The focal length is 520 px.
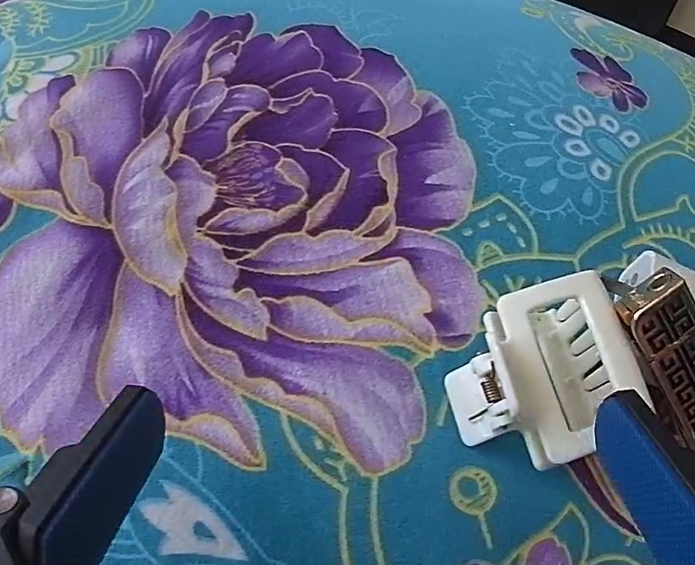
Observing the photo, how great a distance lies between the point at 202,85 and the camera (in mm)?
202

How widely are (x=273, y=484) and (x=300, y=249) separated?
7.5 cm

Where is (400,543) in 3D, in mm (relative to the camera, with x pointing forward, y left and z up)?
(125, -13, -69)

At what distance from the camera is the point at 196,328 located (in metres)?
0.15

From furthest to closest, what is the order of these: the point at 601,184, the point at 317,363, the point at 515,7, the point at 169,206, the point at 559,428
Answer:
the point at 515,7 → the point at 601,184 → the point at 169,206 → the point at 317,363 → the point at 559,428

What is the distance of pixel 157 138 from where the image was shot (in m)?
0.18

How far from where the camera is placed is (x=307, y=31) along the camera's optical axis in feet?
0.74

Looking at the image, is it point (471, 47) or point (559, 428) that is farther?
point (471, 47)

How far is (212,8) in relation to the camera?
0.761ft

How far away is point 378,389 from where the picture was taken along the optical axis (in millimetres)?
147

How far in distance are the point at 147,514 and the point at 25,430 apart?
0.04 m

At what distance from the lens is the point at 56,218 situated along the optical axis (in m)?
0.16

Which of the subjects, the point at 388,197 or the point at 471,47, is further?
the point at 471,47

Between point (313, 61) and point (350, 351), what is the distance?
13.5 centimetres

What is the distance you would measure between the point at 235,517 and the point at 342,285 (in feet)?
0.25

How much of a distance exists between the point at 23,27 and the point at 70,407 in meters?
0.21

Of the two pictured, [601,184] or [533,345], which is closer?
[533,345]

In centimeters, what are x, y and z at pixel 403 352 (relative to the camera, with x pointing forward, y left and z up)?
(15.3, -1.6, -2.1)

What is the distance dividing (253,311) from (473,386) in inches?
2.69

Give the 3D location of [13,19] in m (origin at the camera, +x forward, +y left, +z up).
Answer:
(0.217, 0.189, 0.139)

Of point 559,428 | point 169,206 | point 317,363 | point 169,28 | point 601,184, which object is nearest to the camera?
point 559,428

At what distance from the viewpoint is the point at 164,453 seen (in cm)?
13.0

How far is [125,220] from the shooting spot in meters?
0.16
